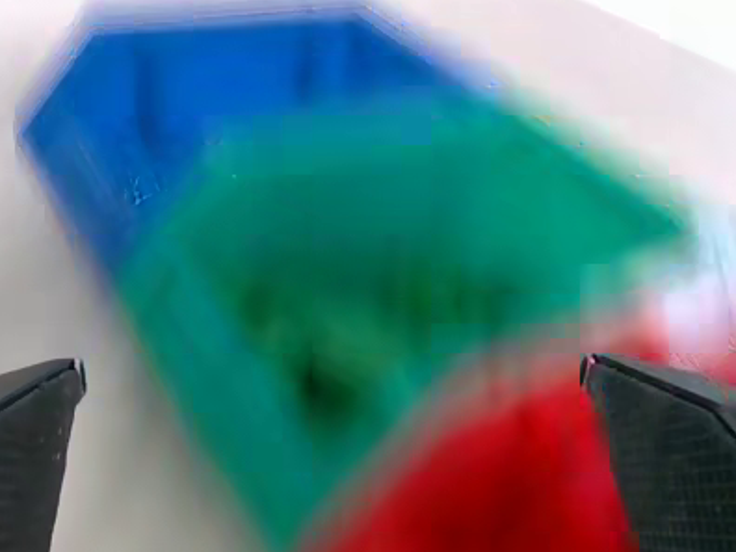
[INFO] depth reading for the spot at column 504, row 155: 32 centimetres
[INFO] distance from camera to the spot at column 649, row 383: 9 centimetres
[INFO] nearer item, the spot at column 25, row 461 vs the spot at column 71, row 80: the spot at column 25, row 461
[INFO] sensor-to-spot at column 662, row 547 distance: 8 centimetres
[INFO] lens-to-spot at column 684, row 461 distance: 8 centimetres
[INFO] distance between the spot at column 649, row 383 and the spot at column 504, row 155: 24 centimetres
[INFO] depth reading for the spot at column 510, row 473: 19 centimetres
